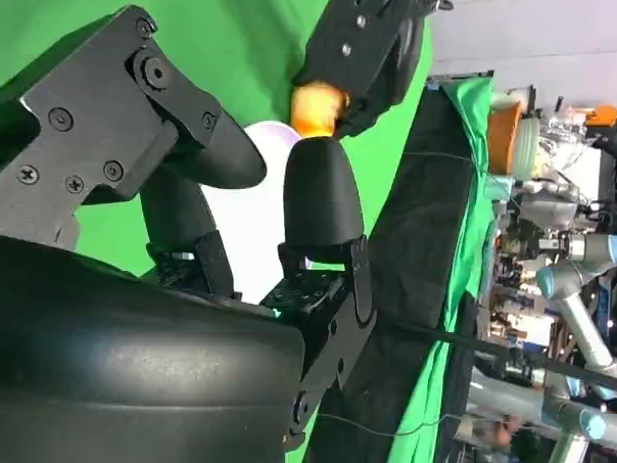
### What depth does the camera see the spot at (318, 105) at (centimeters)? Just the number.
36.2

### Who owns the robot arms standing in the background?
Can't tell from the photo.

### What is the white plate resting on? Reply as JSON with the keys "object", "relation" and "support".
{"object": "white plate", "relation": "on", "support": "green surface"}

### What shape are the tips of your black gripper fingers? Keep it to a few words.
Rounded, like a fingertip.

